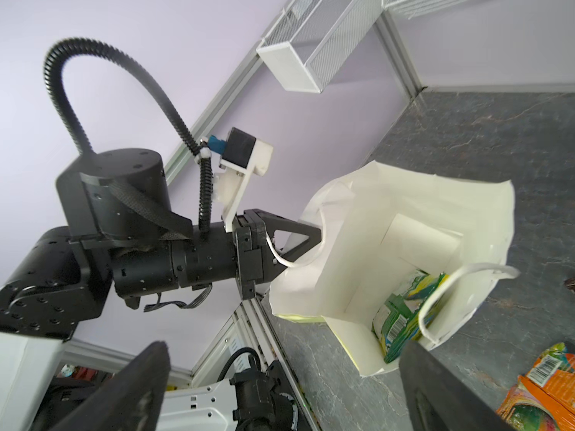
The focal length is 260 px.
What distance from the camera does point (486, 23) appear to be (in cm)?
49.7

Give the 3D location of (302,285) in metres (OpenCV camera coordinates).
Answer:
(0.017, 0.076, 0.303)

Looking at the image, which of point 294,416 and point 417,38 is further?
point 417,38

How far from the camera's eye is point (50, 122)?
441mm

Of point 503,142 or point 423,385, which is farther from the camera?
point 503,142

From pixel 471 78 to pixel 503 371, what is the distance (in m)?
0.572

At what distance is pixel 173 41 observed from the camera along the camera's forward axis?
0.477 metres

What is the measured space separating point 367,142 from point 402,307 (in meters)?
0.454

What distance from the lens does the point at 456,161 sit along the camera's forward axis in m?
0.539

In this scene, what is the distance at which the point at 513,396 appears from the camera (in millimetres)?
317

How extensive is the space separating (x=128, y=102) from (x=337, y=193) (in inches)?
17.23

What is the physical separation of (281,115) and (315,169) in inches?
6.45

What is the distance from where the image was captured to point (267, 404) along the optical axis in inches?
16.50

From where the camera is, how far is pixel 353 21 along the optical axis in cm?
44.8

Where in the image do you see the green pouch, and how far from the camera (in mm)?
[405,309], 436 mm

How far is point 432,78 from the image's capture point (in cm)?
68.8

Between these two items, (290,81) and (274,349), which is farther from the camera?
(274,349)

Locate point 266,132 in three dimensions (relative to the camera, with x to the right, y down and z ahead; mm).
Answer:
(-49, -184, 608)
